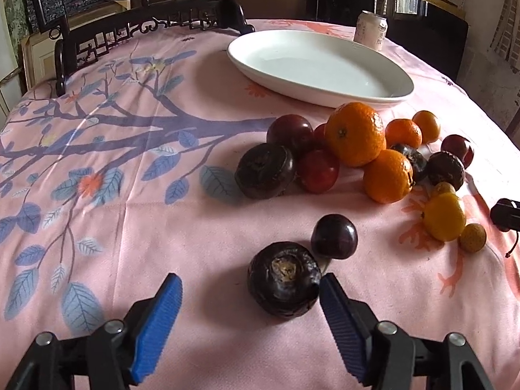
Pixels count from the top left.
<question>Considering only the vertical axis of the image, is the white plate near (324, 70) down or up from the dark wrinkled passion fruit near (285, 274)?</question>
<answer>up</answer>
<question>Answer farther or closer: relative to the camera, which way must the white plate near (324, 70) move to reach the cherry near (317, 168)?</question>
<answer>closer</answer>
<question>Is the cherry near (317, 168) down or up from the white plate near (324, 70) as it appears in the image?</question>
<answer>down</answer>
<question>Suppose the dark wrinkled passion fruit near (285, 274) doesn't move. Would the white plate near (324, 70) have to travel farther from the camera or closer to the camera to reach it?</question>
<answer>closer</answer>
<question>Fingers open to 2 cm. Is the dark wrinkled passion fruit near (285, 274) narrow enough for them? (yes/no)</question>
<answer>no</answer>
